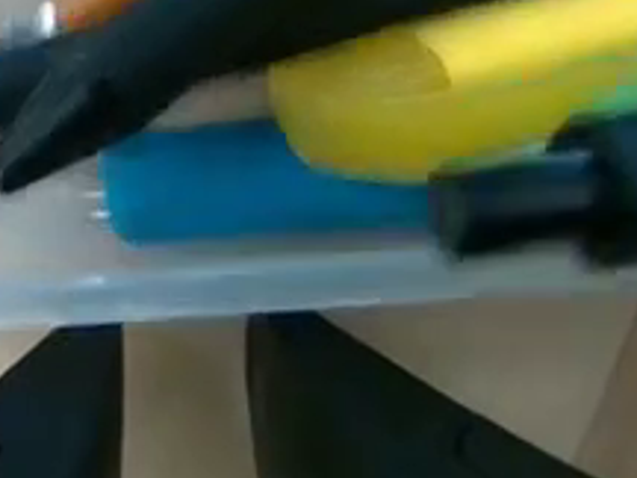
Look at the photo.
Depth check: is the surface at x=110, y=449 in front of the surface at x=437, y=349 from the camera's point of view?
yes
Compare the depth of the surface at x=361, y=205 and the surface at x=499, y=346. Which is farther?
surface at x=499, y=346
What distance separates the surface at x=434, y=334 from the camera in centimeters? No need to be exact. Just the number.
11
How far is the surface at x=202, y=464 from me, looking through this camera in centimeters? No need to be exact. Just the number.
11
